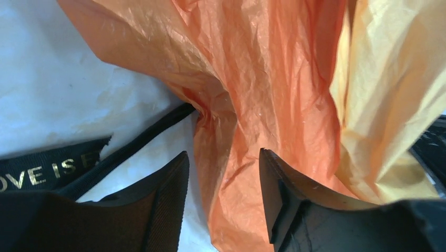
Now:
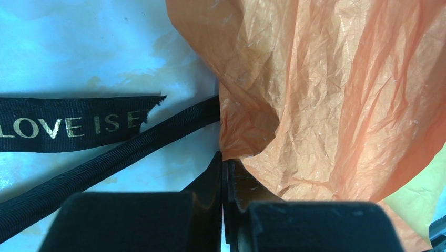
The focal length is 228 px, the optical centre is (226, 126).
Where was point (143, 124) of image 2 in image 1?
[97, 162]
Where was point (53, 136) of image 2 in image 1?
[19, 186]
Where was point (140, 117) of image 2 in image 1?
[93, 157]
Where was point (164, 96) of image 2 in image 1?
[110, 137]
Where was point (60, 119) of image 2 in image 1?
[23, 172]
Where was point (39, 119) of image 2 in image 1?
[6, 175]
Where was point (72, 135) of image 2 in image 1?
[35, 182]
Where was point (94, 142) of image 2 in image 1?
[56, 184]
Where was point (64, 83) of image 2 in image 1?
[26, 142]
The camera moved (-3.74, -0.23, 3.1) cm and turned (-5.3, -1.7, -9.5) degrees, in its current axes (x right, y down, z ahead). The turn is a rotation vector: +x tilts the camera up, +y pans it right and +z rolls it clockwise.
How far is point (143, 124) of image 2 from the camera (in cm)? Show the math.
In image 1: (97, 162)
Lens distortion: small
With the camera's turn undone = (97, 162) rotated by (5.3, 1.7, 9.5) degrees = (104, 120)
Disparity in x = 104 - 143 = -39 px
Pixels from centre = 104 - 226 = -122 px
Depth = (focal length * move right - pixels from centre * move ahead) / disparity = (228 * (-3.74) - (-122) * 3.1) / (-39) = (-852.72 - (-378.2)) / (-39) = -474.52 / (-39) = 12.2 cm
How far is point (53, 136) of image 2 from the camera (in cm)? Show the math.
In image 1: (19, 186)
Lens distortion: small
With the camera's turn undone = (19, 186) rotated by (5.3, 1.7, 9.5) degrees = (28, 130)
Disparity in x = 28 - 53 = -25 px
Pixels from centre = 28 - 226 = -198 px
Depth = (focal length * move right - pixels from centre * move ahead) / disparity = (228 * (-3.74) - (-198) * 3.1) / (-25) = (-852.72 - (-613.8)) / (-25) = -238.92 / (-25) = 9.6 cm
